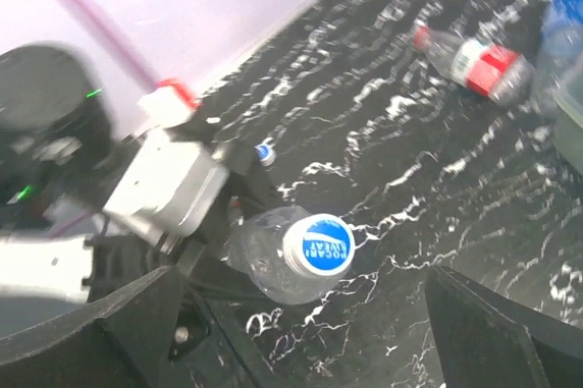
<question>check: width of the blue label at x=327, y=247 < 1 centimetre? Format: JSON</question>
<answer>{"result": false}</answer>
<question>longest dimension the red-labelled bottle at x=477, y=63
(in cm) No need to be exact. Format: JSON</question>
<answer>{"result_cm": 17}</answer>
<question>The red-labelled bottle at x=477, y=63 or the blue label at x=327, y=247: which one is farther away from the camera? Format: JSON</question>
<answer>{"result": "red-labelled bottle"}</answer>
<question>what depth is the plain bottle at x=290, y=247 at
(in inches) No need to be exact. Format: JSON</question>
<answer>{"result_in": 8}</answer>
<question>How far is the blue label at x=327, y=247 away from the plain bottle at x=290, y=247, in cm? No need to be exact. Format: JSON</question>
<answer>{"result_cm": 2}</answer>
